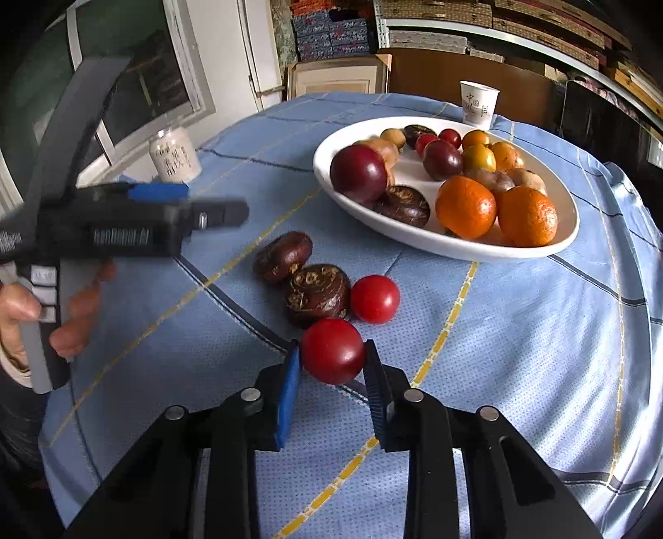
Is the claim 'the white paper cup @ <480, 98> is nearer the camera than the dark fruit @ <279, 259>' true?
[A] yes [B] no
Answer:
B
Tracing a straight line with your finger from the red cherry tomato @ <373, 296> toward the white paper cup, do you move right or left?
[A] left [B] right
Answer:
B
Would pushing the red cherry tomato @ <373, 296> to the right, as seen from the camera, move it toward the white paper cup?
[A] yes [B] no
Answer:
A
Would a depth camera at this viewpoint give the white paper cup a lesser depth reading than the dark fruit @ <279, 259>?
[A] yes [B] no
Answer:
B
